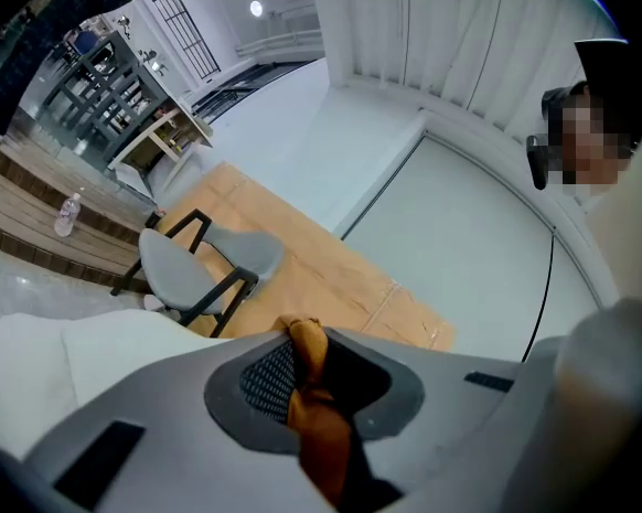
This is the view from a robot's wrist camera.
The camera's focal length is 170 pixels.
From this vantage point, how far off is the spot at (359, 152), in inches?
Approx. 42.6 in.
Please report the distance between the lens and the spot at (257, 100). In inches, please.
Approx. 62.8 in.
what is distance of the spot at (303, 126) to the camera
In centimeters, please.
Approx. 126.4 cm.
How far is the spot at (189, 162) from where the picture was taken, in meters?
Approx. 1.073 m.
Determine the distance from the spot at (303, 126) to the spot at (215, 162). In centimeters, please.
Approx. 90.4 cm.
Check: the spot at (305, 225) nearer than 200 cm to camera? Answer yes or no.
Yes.
